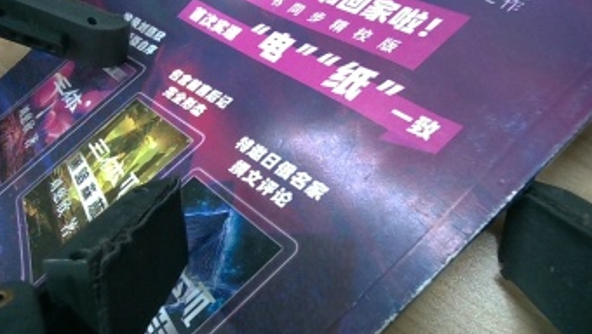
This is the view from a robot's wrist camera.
- the point at column 150, row 183 depth (from camera): 0.088 m.
- estimated depth of the point at column 383, row 327: 0.070 m.
- range to the point at column 275, row 197: 0.089 m.
- depth reading for the point at column 282, row 209: 0.088 m.
- sensor-to-point at column 147, row 155 distance: 0.111 m.
- Euclidean distance the point at column 150, row 183 to the point at column 275, row 197: 0.029 m.
